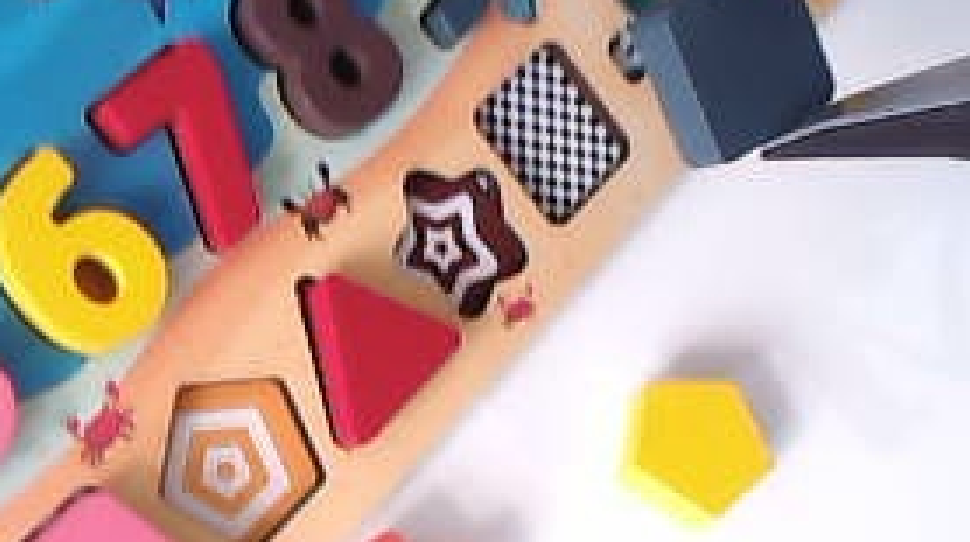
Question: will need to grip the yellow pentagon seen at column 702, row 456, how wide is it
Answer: It measures about 3.3 centimeters.

